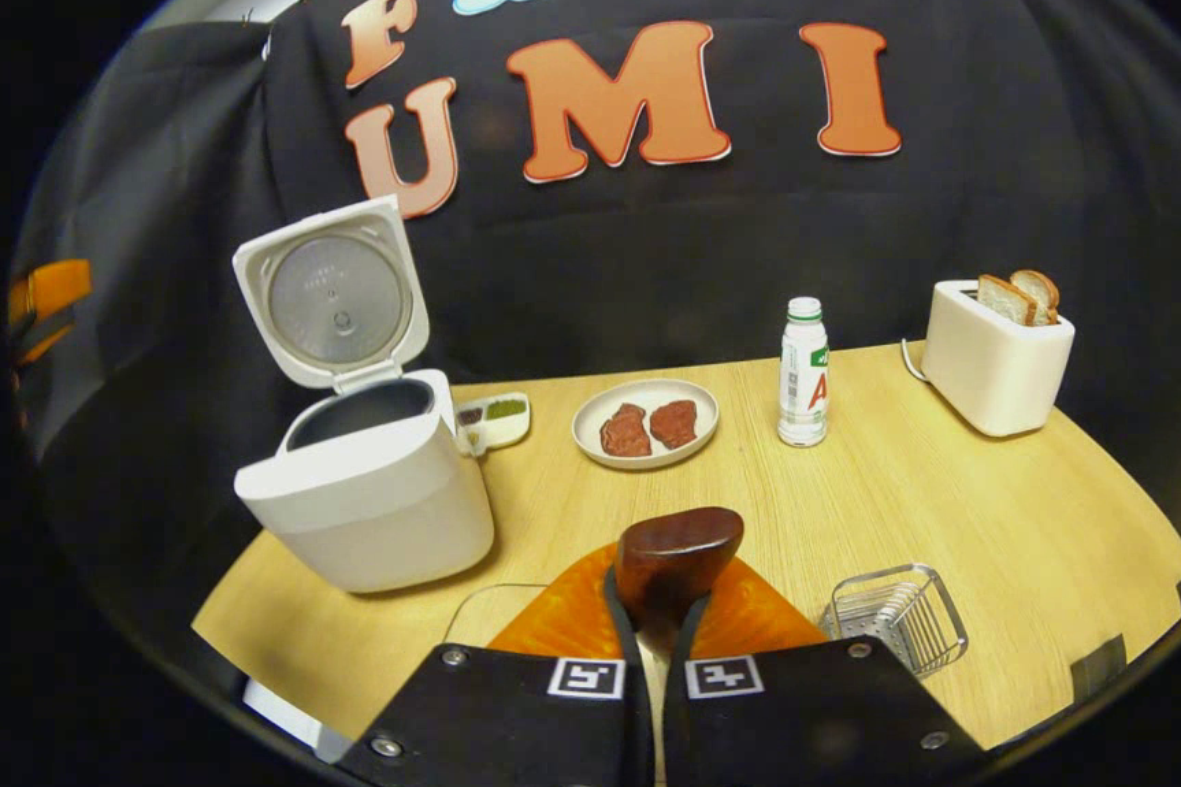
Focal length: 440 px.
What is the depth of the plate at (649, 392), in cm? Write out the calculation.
True span ≈ 20.5 cm
Edges: (575, 438), (717, 410)
Span in pixels = √((717 − 575)² + (438 − 410)²) = 145 px
Distance = focal length × true span / span in pixels = 440 × 20.5 / 145 = 62.2 cm
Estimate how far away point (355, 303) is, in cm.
45.1
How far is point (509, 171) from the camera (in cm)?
72.0
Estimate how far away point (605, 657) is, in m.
0.07
